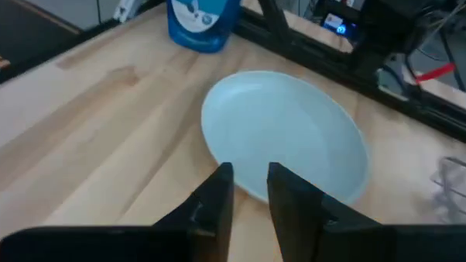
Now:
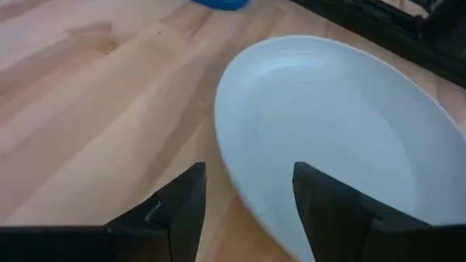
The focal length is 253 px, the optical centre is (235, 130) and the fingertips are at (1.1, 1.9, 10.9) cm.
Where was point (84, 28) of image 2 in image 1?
[117, 69]
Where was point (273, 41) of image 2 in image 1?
[239, 74]
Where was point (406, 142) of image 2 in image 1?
[325, 135]
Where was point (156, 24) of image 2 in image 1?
[163, 65]
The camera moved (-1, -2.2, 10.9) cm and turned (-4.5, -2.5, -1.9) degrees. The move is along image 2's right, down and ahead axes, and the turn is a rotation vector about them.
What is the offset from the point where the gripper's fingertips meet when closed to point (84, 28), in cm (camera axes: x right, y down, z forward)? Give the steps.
Match in image 1: (117, 69)
Lens distortion: small
Corrected for the turn = (117, 69) rotated by (4.5, 2.5, 1.9) degrees = (130, 45)
Disparity in x = 130 − 84 = 46 px
Pixels from centre = 130 − 235 = -105 px
Depth = (focal length × move right − pixels from centre × move ahead) / disparity = (253 × (-1) − (-105) × 10.9) / 46 = (-253 − (-1144.5)) / 46 = 891.5 / 46 = 19.4 cm
Right of the camera = (x − centre x) × depth / focal length = (84 − 235) × 19.4 / 253 = -11.6 cm
Down from the camera = (y − centre y) × depth / focal length = (28 − 130) × 19.4 / 253 = -7.8 cm
Offset = (right, down, depth) − fingertips = (-11.6, -7.8, 19.4) − (1.1, 1.9, 10.9) = (-12.7, -9.7, 8.5) cm
Between the fingers? no
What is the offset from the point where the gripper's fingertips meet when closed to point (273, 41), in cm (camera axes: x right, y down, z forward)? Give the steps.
Match in image 1: (239, 74)
Lens distortion: small
Corrected for the turn = (239, 74) rotated by (4.5, 2.5, 1.9) degrees = (252, 53)
Disparity in x = 252 − 273 = -21 px
Pixels from centre = 252 − 235 = 17 px
Depth = (focal length × move right − pixels from centre × move ahead) / disparity = (253 × (-1) − 17 × 10.9) / (-21) = (-253 − 185.3) / (-21) = -438.3 / (-21) = 20.9 cm
Right of the camera = (x − centre x) × depth / focal length = (273 − 235) × 20.9 / 253 = 3.1 cm
Down from the camera = (y − centre y) × depth / focal length = (41 − 130) × 20.9 / 253 = -7.4 cm
Offset = (right, down, depth) − fingertips = (3.1, -7.4, 20.9) − (1.1, 1.9, 10.9) = (2.0, -9.3, 10.0) cm
Between the fingers? no
